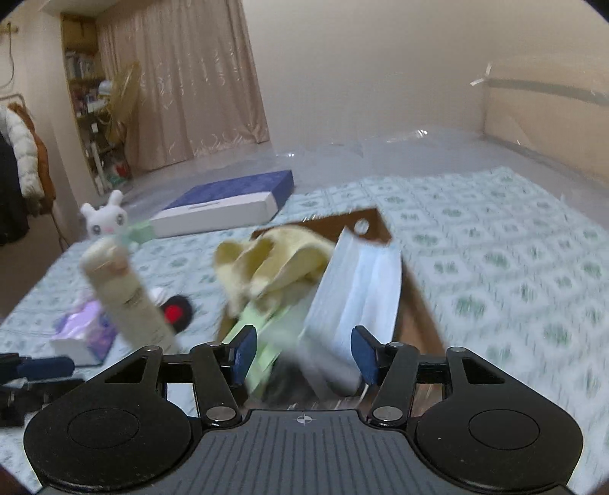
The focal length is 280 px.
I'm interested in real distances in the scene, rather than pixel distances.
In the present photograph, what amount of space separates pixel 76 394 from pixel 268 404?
216 mm

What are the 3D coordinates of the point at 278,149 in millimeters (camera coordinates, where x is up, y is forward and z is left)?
(570, 1367, 127)

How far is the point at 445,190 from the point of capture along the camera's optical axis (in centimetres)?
63.1

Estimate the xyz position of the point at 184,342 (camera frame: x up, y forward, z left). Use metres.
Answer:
(-0.112, 0.365, 0.166)

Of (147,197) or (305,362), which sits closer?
(305,362)

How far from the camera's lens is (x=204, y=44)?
159.1 cm

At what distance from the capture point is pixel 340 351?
0.243 meters

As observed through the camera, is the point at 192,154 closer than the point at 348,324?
No

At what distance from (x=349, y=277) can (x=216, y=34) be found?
223.8cm

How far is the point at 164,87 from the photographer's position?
5.747 feet

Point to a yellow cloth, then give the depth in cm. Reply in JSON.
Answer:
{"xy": [266, 259], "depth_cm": 33.3}

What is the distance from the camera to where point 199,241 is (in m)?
0.640

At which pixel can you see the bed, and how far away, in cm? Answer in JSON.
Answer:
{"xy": [495, 248], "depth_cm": 41.0}

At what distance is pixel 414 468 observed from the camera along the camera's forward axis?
0.039 m

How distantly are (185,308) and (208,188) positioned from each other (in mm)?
511

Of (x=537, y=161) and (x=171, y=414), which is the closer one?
(x=171, y=414)

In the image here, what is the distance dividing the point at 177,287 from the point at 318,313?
34.4cm

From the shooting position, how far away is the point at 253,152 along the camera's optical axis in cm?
158.7

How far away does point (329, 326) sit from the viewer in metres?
0.252

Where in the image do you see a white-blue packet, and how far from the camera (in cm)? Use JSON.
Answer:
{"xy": [357, 289], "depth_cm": 29.7}
